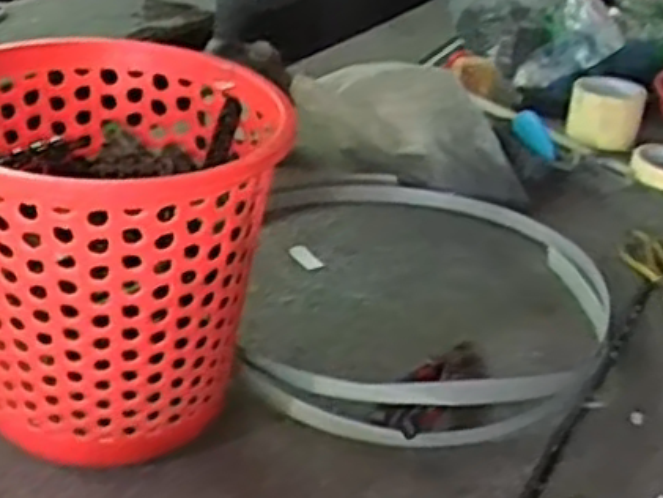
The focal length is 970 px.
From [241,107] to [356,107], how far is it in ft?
1.20

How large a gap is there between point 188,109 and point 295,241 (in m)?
0.28

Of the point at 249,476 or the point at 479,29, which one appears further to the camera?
the point at 479,29

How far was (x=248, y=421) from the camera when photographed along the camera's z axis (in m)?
0.76

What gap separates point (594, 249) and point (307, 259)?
12.08 inches

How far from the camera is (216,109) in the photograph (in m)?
0.74

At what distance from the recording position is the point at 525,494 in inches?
28.68

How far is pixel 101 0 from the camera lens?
2035mm

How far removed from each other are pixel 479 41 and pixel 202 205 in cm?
108.6

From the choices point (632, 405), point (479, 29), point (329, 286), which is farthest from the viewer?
point (479, 29)

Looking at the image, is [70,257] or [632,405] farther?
[632,405]

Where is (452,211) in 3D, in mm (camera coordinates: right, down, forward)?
(132, -40, 1063)

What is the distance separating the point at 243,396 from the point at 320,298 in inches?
6.80

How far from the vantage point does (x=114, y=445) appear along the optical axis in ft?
2.19

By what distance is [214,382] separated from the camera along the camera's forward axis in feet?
2.31

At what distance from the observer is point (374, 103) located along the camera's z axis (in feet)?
3.54

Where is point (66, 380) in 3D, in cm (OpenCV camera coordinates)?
(-17.2, 8.5, 63.2)

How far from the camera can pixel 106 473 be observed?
70.0cm

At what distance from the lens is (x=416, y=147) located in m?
1.06

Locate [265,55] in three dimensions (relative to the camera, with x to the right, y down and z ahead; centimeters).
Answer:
(-7.6, -22.1, 111.9)

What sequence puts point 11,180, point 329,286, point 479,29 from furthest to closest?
point 479,29, point 329,286, point 11,180

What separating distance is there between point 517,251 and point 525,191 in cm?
11.7

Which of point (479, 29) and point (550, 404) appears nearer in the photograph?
point (550, 404)
